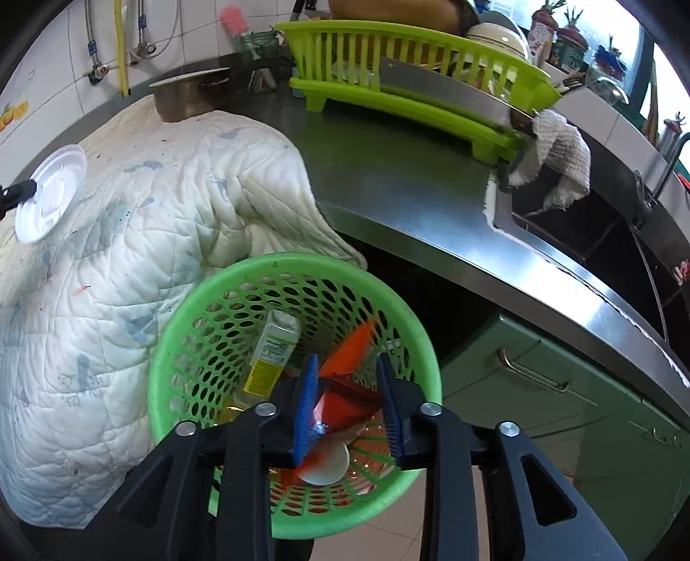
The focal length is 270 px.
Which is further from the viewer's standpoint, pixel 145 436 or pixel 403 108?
pixel 403 108

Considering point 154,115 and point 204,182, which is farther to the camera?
point 154,115

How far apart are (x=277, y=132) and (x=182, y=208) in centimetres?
18.3

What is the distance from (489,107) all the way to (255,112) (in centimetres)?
39.5

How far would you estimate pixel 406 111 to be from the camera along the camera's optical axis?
311mm

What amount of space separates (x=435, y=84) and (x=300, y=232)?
25.7 centimetres

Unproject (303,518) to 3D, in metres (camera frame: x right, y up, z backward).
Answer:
(-0.032, -0.177, -0.152)

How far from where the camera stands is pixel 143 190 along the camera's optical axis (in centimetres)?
23.7

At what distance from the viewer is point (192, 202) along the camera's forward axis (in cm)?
22.7

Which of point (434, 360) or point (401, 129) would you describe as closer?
point (434, 360)

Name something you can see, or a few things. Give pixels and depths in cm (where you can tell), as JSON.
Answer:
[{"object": "steel counter", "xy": [414, 194], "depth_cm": 25.6}, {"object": "clear bottle", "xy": [269, 358]}, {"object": "basket", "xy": [224, 302], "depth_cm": 27.3}, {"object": "small white disc", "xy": [325, 468]}]

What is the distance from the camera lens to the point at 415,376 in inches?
9.05

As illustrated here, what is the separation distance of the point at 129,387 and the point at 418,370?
0.300 metres

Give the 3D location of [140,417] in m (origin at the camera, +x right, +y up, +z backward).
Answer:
(-0.242, -0.148, -0.221)

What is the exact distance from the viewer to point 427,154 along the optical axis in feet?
1.035

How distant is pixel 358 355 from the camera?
5.33 inches

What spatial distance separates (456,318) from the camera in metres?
0.314

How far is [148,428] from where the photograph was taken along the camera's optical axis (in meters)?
0.233
